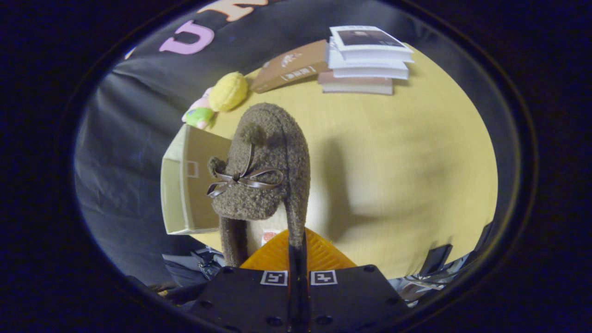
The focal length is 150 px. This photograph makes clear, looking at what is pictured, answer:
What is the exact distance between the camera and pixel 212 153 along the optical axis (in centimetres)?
32.8

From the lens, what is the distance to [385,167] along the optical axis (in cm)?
24.5

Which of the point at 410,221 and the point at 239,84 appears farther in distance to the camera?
the point at 239,84

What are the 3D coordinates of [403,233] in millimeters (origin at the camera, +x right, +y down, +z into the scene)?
(185, 126, 205)

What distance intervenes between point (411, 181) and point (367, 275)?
0.234 metres

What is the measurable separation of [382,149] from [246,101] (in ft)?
1.552

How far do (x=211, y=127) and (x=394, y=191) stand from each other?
67.9cm

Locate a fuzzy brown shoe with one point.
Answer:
[266, 166]

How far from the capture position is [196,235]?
0.453 meters

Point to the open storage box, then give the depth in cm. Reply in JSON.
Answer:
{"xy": [184, 184], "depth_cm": 22.8}

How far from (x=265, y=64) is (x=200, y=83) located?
579mm

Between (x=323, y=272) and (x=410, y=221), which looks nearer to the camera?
(x=323, y=272)

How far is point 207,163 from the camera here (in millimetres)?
302

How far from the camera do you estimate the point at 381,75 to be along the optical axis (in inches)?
8.76

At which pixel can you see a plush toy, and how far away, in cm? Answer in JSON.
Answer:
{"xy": [217, 99], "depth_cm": 41.7}

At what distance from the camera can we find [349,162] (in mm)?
275

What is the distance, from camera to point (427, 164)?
0.208 m

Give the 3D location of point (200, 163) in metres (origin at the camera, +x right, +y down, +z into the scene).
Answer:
(-0.219, -0.023, 0.285)

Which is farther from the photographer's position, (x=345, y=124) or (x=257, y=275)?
(x=345, y=124)

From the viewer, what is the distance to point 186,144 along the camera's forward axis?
0.265m
